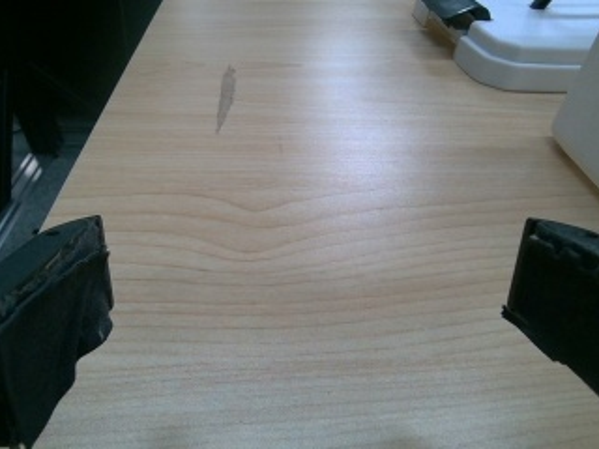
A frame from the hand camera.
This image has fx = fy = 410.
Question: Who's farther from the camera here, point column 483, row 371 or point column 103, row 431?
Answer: point column 483, row 371

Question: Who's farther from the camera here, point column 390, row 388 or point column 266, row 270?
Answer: point column 266, row 270

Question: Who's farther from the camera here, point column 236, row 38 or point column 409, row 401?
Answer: point column 236, row 38

